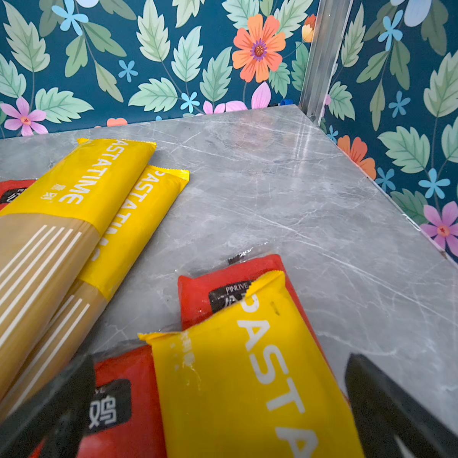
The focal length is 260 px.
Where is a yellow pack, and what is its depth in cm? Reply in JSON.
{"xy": [251, 395], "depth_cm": 11.6}
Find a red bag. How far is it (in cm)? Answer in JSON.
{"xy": [4, 191], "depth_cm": 24.9}
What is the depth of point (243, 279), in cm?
17.9
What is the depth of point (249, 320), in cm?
13.8
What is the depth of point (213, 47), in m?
0.391
